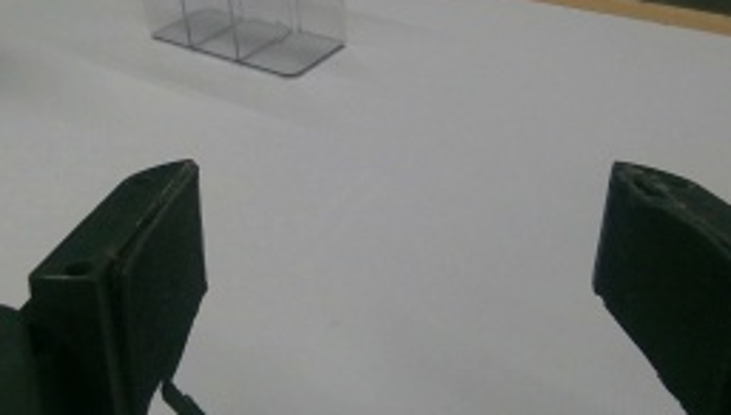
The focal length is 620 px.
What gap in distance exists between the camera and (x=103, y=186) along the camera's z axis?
0.912ft

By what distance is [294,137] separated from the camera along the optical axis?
0.31 m

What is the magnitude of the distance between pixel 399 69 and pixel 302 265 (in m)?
0.17

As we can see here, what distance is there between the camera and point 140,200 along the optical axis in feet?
0.28

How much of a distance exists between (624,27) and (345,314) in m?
0.30

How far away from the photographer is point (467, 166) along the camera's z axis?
285 mm

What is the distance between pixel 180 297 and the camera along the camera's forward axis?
0.307ft

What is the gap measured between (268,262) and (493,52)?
0.21 meters

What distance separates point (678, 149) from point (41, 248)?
0.28 meters

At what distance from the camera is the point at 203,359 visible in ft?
0.67

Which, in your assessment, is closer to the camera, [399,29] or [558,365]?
[558,365]

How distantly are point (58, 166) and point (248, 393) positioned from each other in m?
0.17

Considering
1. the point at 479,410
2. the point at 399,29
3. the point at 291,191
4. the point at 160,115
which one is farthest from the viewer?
the point at 399,29

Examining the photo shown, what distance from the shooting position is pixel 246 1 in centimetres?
33.8

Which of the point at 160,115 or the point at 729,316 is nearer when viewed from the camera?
the point at 729,316

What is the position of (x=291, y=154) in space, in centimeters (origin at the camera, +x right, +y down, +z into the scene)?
(-3.6, -2.5, 29.5)

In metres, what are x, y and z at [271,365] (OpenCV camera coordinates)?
(-0.031, 0.051, 0.201)

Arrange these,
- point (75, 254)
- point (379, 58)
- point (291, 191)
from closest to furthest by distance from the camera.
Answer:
1. point (75, 254)
2. point (291, 191)
3. point (379, 58)

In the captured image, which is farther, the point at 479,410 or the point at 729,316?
the point at 479,410

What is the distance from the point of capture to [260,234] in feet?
0.82

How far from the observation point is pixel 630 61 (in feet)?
1.19

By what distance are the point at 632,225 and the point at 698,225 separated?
14 mm

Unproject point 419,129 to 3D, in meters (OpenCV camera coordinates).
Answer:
(0.027, -0.039, 0.311)
